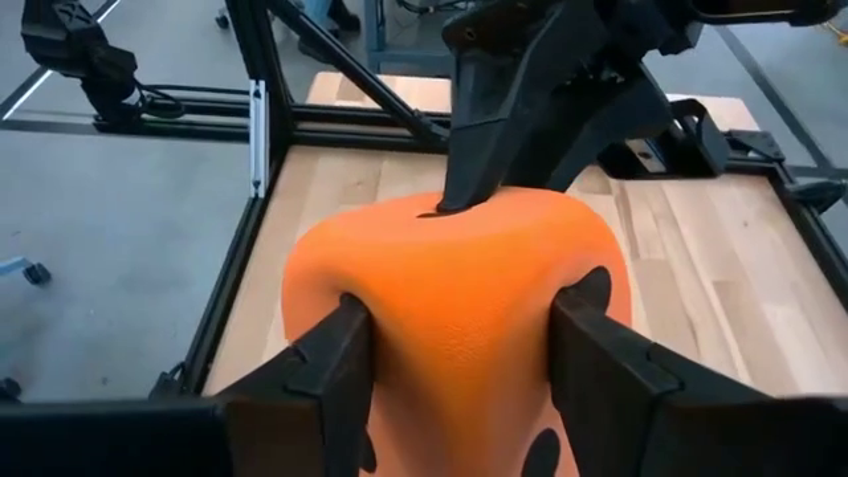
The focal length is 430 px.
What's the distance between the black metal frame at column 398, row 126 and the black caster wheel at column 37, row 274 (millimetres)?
1426 millimeters.
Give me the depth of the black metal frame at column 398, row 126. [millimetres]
634 millimeters.
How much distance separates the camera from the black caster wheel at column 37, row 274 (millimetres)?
1363 millimeters.
